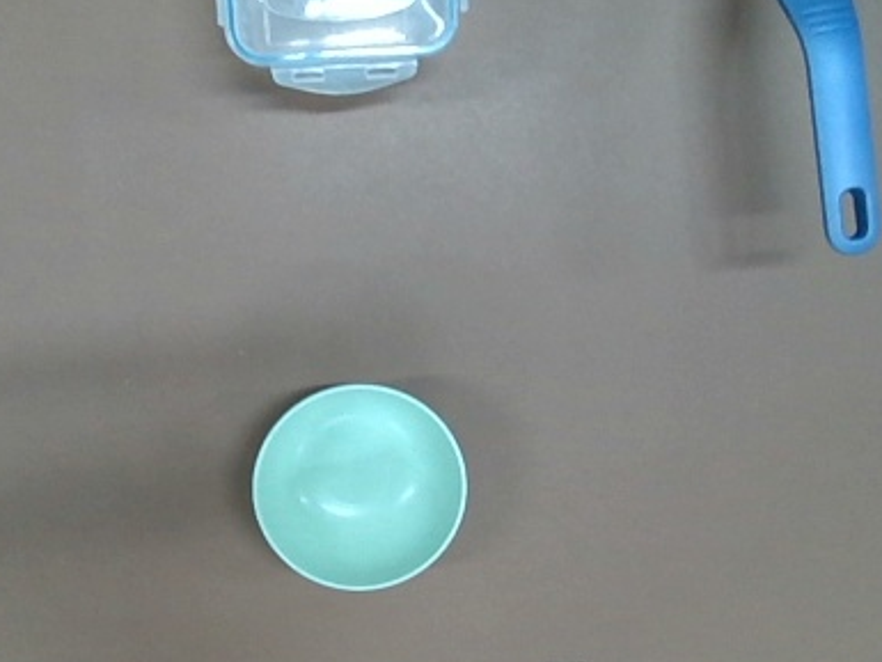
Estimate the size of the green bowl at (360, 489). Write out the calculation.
Actual size ≈ 13.6 cm
Edges: (253, 487), (466, 487)
Apparent size = 466 − 253 = 213 px
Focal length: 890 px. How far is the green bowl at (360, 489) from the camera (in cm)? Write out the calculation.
Distance from the camera = focal length × actual size ÷ apparent size = 890 × 13.6 ÷ 213 = 56.8 cm
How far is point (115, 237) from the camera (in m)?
0.576
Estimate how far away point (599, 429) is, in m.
0.601
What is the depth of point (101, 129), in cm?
56.4
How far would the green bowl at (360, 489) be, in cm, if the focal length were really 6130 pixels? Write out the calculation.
Distance from the camera = focal length × actual size ÷ apparent size = 6130 × 13.6 ÷ 213 = 391.4 cm
